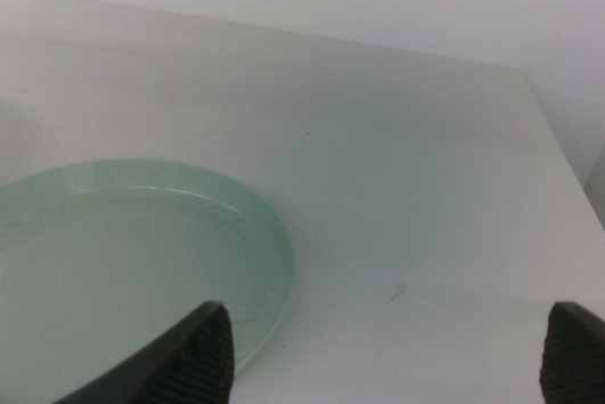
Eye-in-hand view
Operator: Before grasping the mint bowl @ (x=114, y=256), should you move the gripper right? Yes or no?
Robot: No
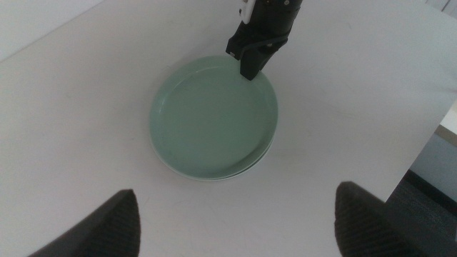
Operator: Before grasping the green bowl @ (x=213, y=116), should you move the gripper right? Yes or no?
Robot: No
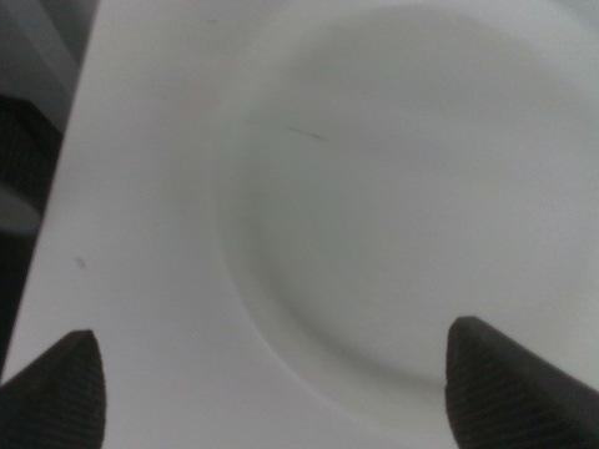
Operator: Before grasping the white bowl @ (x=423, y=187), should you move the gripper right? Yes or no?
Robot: Yes
